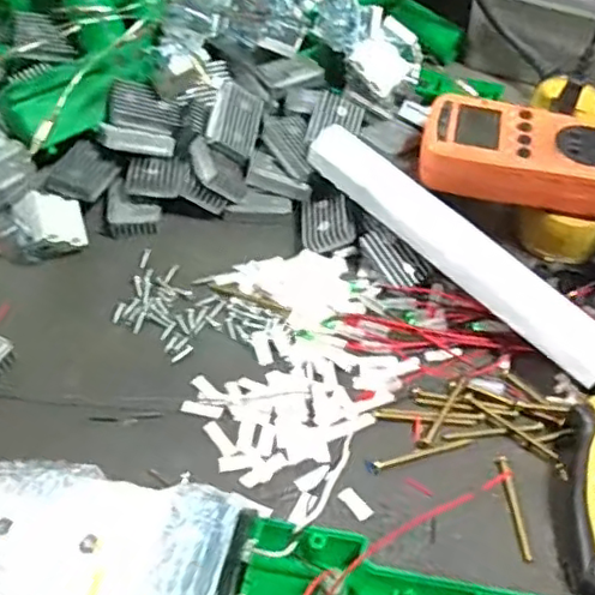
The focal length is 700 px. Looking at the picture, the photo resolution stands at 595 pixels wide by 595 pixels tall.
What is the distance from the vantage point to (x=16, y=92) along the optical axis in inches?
18.28

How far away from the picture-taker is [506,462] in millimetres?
367

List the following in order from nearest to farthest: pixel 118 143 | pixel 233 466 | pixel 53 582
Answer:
pixel 53 582 → pixel 233 466 → pixel 118 143

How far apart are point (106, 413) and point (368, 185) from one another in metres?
0.214

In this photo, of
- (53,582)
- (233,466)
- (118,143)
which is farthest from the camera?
(118,143)

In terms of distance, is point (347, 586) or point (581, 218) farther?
point (581, 218)

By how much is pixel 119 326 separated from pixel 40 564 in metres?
0.148

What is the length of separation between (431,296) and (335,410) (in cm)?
9.7

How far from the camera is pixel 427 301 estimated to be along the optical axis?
42.5cm

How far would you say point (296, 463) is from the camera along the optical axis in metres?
0.359

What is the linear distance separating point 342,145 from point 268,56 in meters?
0.130

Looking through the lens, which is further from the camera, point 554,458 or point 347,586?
point 554,458

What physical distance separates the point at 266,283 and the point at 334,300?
0.044 metres

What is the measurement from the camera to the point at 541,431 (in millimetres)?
381

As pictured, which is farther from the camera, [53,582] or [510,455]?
[510,455]

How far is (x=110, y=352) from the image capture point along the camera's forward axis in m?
0.402

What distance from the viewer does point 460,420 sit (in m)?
0.381

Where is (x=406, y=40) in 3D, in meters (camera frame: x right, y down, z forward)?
(0.085, -0.201, 0.552)

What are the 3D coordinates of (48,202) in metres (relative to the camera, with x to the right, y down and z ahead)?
(-0.150, -0.057, 0.431)

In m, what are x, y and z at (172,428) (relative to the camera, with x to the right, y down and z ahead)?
(-0.065, 0.069, 0.369)

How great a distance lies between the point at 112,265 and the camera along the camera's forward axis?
0.443 m

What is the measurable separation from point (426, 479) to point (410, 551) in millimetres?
41

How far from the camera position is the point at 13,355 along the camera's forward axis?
0.392 m
